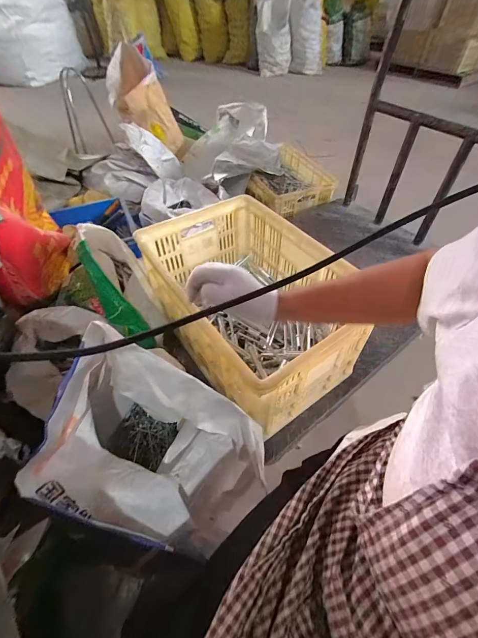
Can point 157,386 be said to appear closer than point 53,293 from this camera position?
Yes

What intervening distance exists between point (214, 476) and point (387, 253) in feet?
2.901

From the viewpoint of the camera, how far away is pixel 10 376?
0.668m

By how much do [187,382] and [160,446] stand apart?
32.9 cm

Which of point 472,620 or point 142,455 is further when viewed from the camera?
point 142,455

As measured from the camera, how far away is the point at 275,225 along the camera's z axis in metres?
0.698

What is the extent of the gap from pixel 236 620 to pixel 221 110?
1954 mm

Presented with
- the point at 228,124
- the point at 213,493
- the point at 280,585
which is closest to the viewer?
the point at 280,585

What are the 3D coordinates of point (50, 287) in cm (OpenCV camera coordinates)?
(-52.2, -9.0, 86.3)

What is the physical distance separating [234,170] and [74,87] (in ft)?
3.290

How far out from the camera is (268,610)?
267mm

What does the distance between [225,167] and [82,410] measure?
38.96 inches

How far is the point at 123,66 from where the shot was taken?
4.773 feet

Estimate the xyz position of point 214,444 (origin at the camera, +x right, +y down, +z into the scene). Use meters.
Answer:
(-0.042, 0.223, 0.540)

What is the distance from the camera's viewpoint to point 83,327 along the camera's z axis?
31.49 inches

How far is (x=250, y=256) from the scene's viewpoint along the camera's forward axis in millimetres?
857

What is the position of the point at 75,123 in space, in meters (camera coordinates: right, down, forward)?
(-0.863, -1.042, 1.633)

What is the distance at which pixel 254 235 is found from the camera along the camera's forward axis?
0.820 metres

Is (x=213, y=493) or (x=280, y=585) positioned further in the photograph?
(x=213, y=493)

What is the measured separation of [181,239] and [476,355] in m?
0.663

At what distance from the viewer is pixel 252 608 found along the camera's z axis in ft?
0.871

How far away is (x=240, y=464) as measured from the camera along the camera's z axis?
0.516m

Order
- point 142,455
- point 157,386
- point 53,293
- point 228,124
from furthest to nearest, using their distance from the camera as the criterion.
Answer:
1. point 228,124
2. point 53,293
3. point 142,455
4. point 157,386
